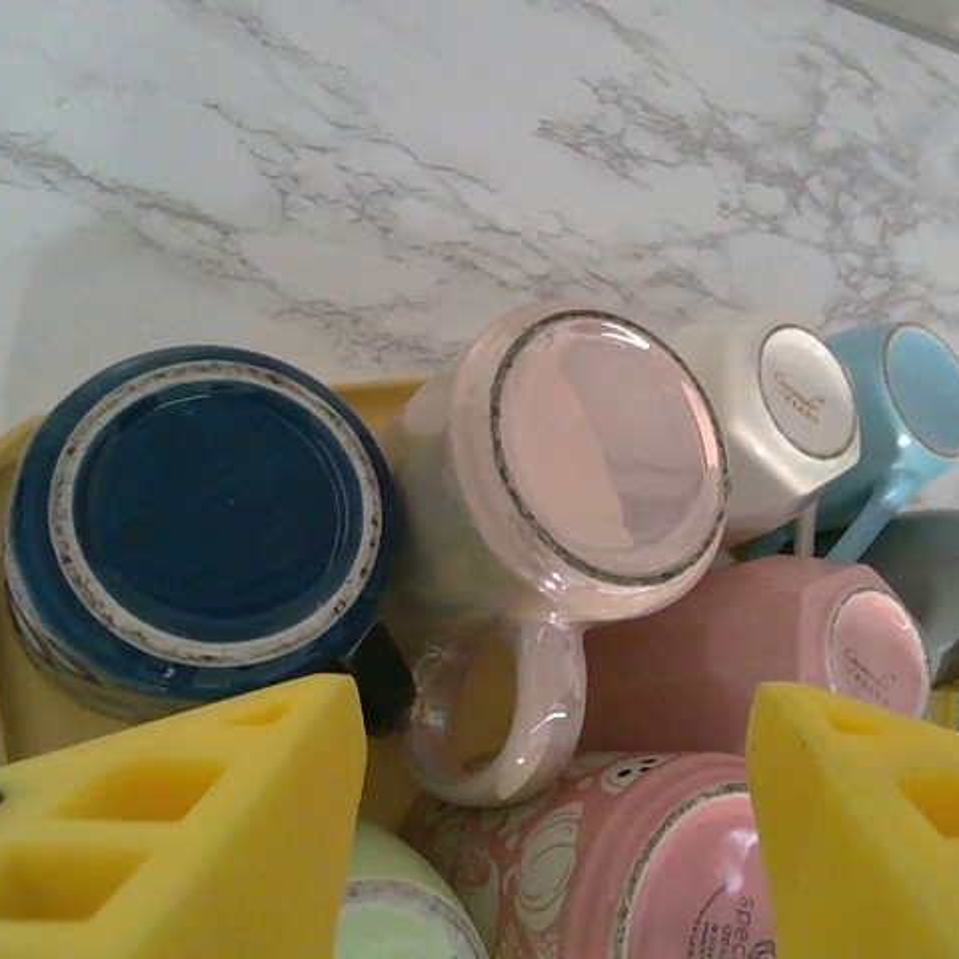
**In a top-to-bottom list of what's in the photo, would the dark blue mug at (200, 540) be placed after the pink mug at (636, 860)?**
No.

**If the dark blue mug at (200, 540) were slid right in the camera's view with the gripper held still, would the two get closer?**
Yes.

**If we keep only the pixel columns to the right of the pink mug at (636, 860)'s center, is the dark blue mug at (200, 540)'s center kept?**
No.

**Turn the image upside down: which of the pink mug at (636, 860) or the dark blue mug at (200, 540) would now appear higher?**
The pink mug.

